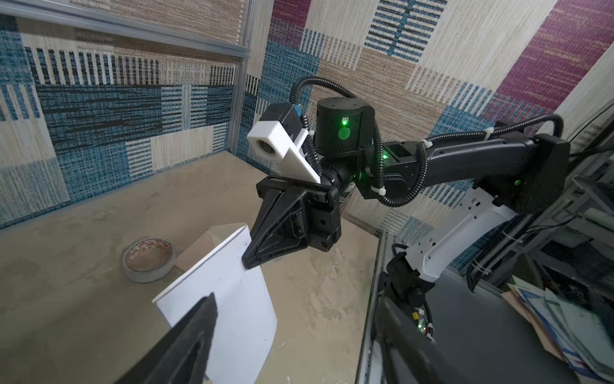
Range to the letter near (239, 316)?
A) 202 millimeters
B) 100 millimeters
-> A
Which sits closer to the camera, the spot at pixel (200, 24) or the spot at pixel (274, 184), in this frame?
A) the spot at pixel (274, 184)
B) the spot at pixel (200, 24)
-> A
Does the spot at pixel (311, 63) sit beyond the 580 millimeters mark from the camera?
A) No
B) Yes
-> B
Is it more than 700 millimeters from the camera to the spot at pixel (59, 35)?
A) No
B) Yes
-> A
I need to know: is the spot at pixel (520, 355) nearer the camera than the spot at pixel (222, 74) is?
A) Yes
B) No
-> A
